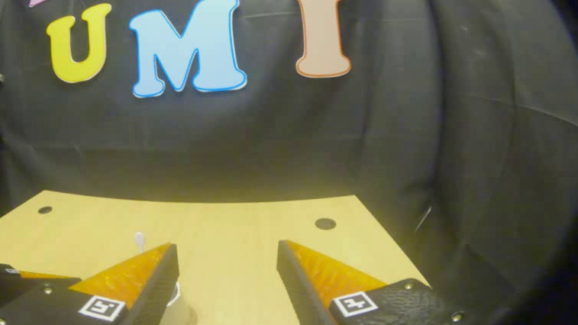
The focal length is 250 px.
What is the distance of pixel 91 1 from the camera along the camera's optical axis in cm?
44.6

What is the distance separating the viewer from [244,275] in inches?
16.03

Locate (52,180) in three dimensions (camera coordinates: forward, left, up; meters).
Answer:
(0.610, 0.880, -0.109)

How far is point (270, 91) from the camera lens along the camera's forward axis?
60.2 cm

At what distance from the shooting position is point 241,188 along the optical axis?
69.8 cm

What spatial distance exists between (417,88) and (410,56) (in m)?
0.098

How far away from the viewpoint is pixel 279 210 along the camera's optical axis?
0.658 meters

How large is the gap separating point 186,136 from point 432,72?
72.9 cm

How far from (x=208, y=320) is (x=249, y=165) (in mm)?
467

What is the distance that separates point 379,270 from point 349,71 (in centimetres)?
52.6

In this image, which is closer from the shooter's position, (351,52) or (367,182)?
(351,52)

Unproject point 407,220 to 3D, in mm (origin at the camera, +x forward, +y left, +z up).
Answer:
(735, -405, -221)

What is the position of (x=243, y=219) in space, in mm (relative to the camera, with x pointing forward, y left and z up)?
(602, 108, -165)

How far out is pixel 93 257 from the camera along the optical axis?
35.4cm

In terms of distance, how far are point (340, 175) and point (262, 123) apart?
0.279 metres

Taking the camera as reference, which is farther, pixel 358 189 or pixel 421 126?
pixel 358 189

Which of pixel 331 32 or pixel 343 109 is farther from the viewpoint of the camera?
pixel 343 109

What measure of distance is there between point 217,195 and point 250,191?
0.098m

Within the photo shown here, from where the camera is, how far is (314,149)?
2.198 feet

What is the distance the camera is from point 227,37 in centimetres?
54.4

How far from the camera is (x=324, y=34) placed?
54.1cm
